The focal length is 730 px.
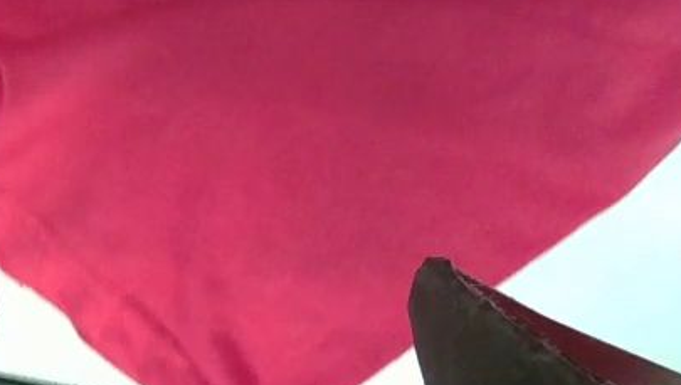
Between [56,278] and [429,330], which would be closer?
[429,330]

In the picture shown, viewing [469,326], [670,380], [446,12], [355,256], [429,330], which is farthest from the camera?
[355,256]

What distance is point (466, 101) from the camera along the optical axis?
0.21 meters

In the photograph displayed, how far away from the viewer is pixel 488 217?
221 mm

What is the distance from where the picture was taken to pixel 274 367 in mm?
243

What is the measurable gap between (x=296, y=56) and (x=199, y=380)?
0.382ft

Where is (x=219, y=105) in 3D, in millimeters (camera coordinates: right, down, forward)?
(-36, -26, 209)

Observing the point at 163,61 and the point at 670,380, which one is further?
the point at 163,61

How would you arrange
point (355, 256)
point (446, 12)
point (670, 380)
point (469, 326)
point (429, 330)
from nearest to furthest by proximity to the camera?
point (670, 380), point (469, 326), point (429, 330), point (446, 12), point (355, 256)

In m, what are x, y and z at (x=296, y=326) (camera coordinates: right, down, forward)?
(-0.015, 0.044, 0.238)

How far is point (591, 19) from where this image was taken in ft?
0.64

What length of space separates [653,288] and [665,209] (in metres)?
0.03

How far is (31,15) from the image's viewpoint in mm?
198

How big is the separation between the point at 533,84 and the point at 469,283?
9.1 cm

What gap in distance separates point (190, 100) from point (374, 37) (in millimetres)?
55

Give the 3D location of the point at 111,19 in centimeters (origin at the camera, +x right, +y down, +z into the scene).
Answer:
(-6.6, -5.0, 19.9)

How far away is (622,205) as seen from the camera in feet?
0.72

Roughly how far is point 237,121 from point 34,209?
0.08 meters

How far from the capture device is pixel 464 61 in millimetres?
202

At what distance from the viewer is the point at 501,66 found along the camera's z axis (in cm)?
20.2

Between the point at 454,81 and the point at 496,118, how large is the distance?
1.6 centimetres

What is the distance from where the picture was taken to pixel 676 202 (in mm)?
218
